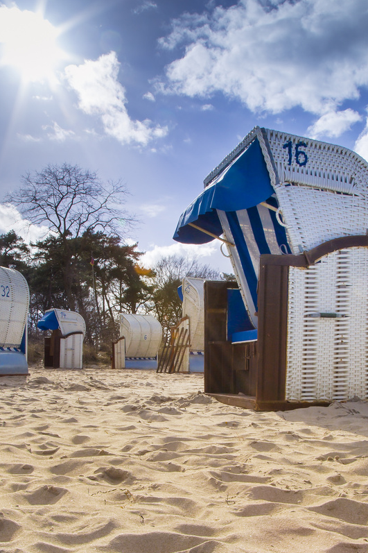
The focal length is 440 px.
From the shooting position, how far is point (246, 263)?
17.0 ft

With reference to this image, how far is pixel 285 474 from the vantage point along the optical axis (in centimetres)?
206

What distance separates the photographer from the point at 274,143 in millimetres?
4340

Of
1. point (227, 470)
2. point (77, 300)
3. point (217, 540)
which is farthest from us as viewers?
point (77, 300)

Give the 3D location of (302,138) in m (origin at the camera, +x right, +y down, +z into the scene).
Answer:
(1.19, -1.39, 4.45)

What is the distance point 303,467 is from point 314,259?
92.7 inches

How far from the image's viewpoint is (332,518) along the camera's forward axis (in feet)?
5.35

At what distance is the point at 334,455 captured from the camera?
7.91 feet

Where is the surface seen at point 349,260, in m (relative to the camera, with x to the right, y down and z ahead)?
(1.60, -0.16, 4.39)

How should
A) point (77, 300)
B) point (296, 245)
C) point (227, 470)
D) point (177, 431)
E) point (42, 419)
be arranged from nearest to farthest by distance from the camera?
point (227, 470) → point (177, 431) → point (42, 419) → point (296, 245) → point (77, 300)

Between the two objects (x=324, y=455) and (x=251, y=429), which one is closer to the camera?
(x=324, y=455)

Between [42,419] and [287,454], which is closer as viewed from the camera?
[287,454]

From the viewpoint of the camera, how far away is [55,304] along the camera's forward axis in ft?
82.3

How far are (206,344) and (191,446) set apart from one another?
3.02m

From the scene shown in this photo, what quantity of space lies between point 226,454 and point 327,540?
995mm

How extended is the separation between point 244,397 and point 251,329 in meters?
1.14

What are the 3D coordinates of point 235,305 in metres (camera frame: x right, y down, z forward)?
(0.65, 0.36, 5.62)

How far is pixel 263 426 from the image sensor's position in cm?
319

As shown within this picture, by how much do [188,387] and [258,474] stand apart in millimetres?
5103

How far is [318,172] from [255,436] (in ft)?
9.09

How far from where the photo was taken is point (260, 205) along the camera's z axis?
504 centimetres

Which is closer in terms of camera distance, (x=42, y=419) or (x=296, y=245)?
(x=42, y=419)

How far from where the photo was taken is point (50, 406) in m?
4.39
